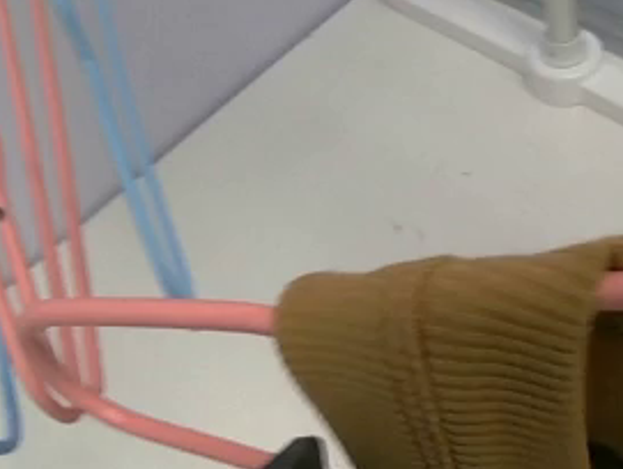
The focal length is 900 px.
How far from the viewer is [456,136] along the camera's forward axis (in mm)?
683

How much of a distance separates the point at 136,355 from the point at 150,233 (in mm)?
97

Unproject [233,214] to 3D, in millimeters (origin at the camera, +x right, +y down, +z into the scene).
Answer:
(-56, -13, 692)

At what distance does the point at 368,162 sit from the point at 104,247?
207mm

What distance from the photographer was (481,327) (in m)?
0.101

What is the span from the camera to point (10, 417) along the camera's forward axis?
606mm

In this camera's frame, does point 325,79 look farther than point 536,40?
Yes

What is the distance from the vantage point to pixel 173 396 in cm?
60.6

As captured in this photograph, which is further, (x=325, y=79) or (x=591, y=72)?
(x=325, y=79)

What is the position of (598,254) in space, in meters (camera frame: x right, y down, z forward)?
(0.033, 0.002, 0.101)

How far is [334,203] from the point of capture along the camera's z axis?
2.210 feet

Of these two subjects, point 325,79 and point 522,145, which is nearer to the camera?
point 522,145

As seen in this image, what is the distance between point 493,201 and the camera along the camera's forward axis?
634mm

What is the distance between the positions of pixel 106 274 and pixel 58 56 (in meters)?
0.153

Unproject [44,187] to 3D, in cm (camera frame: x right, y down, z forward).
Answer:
(-18.0, -3.0, 66.5)

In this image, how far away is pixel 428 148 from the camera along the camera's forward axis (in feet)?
2.237

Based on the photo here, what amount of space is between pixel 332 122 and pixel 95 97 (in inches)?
6.79

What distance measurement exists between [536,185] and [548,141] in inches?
1.65

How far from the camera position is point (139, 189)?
718 millimetres

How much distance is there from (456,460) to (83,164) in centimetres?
63.0

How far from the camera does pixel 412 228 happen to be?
2.096 ft
